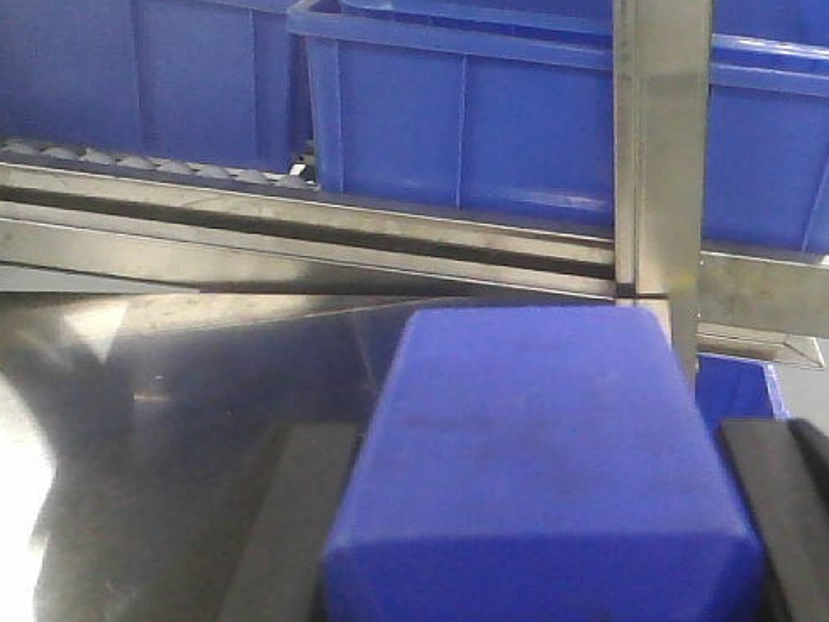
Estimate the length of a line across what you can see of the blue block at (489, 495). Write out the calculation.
Actual size ≈ 3.9 cm
Endpoints: (346, 495), (738, 495)
Size in the image = 738 - 346 = 392 px
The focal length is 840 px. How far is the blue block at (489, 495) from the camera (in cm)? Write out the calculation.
Distance from the camera = focal length * actual size / size in the image = 840 * 3.9 / 392 = 8.4 cm
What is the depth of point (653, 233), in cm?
62.0
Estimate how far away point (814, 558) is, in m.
0.083
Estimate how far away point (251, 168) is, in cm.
76.4
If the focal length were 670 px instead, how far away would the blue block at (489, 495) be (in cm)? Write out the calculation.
Distance from the camera = focal length * actual size / size in the image = 670 * 3.9 / 392 = 6.7 cm
